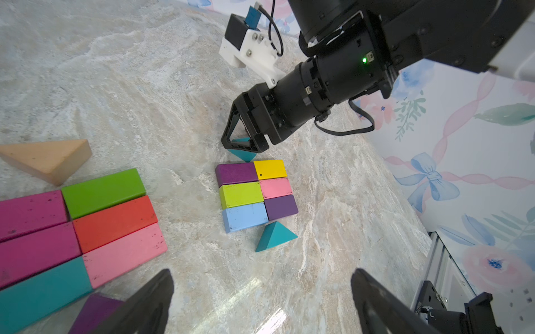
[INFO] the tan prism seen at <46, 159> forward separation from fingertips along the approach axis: 8.4 cm.
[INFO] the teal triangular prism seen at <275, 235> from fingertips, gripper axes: Right by 1.6 cm; down by 9.6 cm; forward by 12.2 cm.
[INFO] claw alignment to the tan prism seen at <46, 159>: Left by 18.5 cm; up by 2.4 cm.
